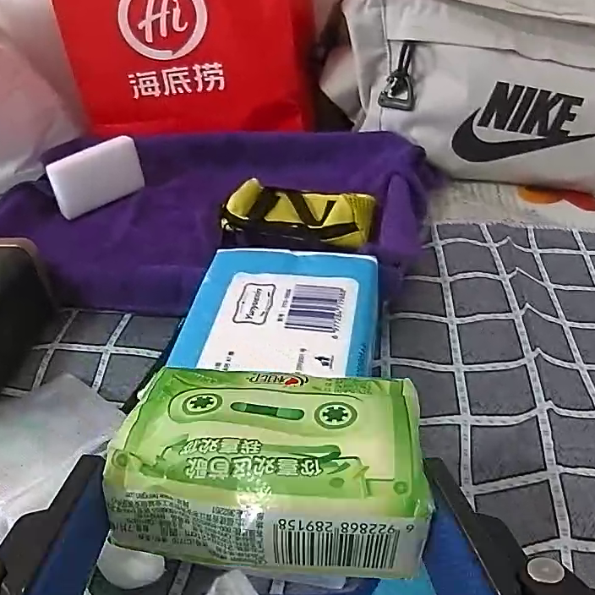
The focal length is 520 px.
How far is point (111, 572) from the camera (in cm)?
18.7
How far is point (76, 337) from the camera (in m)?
0.332
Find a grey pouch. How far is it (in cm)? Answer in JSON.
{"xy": [506, 88], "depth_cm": 36.2}
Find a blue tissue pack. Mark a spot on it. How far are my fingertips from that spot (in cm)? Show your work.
Where the fingertips would meet: pixel (266, 473), depth ≈ 12.9 cm
Blue tissue pack: pixel (267, 309), depth ≈ 24.5 cm
Forward = object depth − fingertip depth = 24.5 − 12.9 = 11.6 cm
Right of the fingertips ≈ 0.1 cm
Down from the fingertips ≈ -4.6 cm
Distance = √(forward² + right² + down²) = √(11.6² + 0.1² + (-4.6)²) = 12.5 cm
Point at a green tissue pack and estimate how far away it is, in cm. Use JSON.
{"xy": [230, 470], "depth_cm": 10.6}
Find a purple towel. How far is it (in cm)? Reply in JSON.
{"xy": [145, 248], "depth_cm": 39.0}
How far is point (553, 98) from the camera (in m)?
0.354
